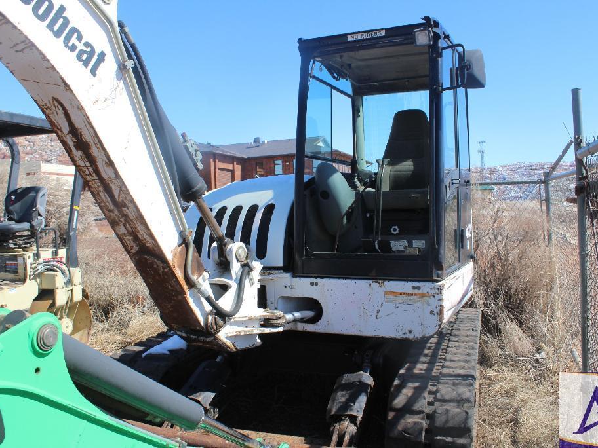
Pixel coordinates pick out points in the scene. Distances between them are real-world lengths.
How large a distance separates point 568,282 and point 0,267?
6229 mm

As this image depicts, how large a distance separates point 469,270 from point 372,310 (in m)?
1.68

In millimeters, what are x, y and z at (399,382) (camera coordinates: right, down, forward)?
(647, 1017, 3445)

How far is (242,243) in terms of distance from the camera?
367 centimetres

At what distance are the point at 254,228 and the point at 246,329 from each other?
2.90 feet

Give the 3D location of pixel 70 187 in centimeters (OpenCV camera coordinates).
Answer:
(-611, -97, 1434)

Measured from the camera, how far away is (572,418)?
373 centimetres

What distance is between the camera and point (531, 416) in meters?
4.20

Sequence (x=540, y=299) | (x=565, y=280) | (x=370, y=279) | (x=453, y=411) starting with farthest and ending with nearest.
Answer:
(x=540, y=299)
(x=565, y=280)
(x=370, y=279)
(x=453, y=411)

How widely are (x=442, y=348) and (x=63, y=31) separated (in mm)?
3467

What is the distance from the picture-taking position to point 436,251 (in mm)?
3585

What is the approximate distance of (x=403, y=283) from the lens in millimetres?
3586

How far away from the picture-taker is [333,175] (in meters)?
4.13

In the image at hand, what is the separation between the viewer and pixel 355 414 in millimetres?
3260

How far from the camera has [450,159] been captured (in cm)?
415

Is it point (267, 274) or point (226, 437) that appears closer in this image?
point (226, 437)

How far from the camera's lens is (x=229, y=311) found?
328 centimetres

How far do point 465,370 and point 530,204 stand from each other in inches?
239

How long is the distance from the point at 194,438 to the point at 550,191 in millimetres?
5808

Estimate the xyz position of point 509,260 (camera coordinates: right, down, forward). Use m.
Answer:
(2.74, 0.47, 6.96)

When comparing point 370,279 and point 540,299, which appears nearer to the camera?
point 370,279

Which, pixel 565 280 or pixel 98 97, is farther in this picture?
pixel 565 280

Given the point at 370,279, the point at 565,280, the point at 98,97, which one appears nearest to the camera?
the point at 98,97
